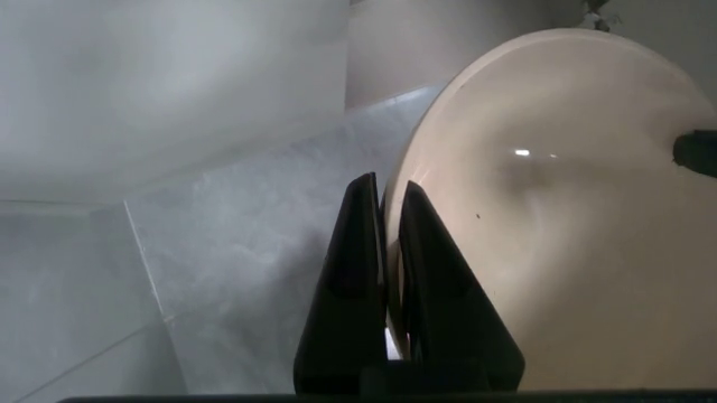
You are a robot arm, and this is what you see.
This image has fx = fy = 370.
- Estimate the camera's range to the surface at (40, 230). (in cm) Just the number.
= 46.8
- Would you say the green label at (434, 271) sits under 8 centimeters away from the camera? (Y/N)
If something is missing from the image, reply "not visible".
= not visible
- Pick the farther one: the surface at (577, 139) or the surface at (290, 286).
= surface at (290, 286)
